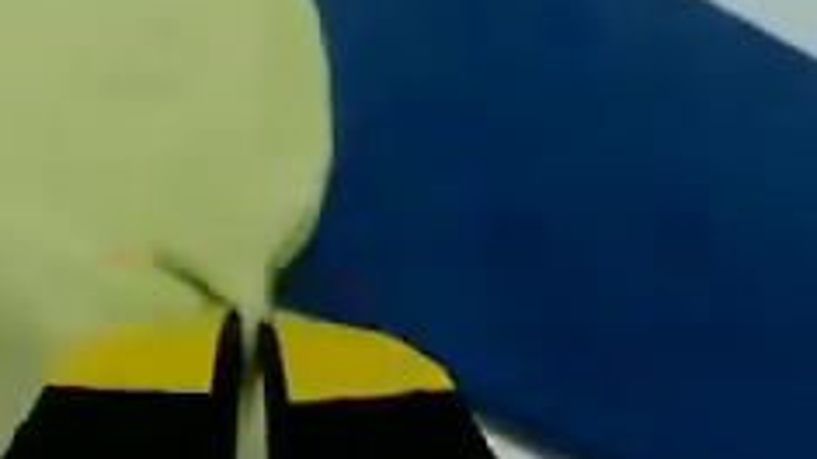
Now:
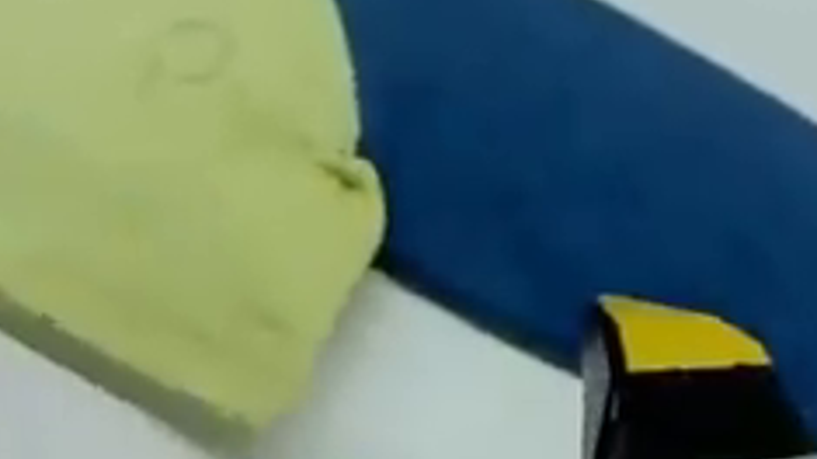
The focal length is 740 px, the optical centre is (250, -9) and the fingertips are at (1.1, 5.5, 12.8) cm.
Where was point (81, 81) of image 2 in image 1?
[24, 91]
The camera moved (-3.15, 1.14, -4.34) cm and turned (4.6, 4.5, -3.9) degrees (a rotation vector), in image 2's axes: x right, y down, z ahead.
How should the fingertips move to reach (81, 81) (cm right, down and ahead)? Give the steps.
Same point in image 1: (24, 91)
Lens distortion: small
Corrected for the turn = (24, 91) rotated by (-4.6, -4.5, 3.9) degrees = (-54, 138)
Parallax in x = -54 − 81 = -135 px
Pixels from centre = -54 − 250 = -304 px
Depth = (focal length × move right − pixels from centre × move ahead) ÷ parallax = (740 × (-3.15) − (-304) × (-4.34)) ÷ (-135) = (-2331 − 1319.36) ÷ (-135) = -3650.36 ÷ (-135) = 27.0 cm
Right of the camera ≈ -6.3 cm
Down from the camera ≈ 3.4 cm
Offset = (right, down, depth) − fingertips = (-6.3, 3.4, 27.0) − (1.1, 5.5, 12.8) = (-7.4, -2.1, 14.2) cm
Between the fingers? no
